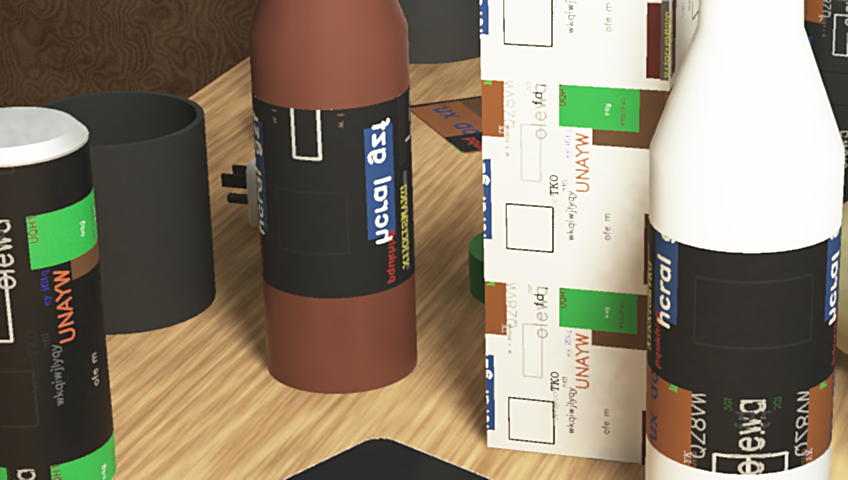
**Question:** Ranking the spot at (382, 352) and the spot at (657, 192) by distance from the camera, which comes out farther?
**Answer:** spot at (382, 352)

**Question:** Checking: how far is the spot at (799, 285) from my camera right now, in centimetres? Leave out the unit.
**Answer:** 66.3

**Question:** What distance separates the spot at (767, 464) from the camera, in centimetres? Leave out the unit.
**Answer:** 68.2

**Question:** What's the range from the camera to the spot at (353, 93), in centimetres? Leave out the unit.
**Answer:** 79.9

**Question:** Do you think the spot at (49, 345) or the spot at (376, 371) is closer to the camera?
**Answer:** spot at (49, 345)

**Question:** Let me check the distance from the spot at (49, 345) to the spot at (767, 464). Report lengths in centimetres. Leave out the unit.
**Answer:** 24.1

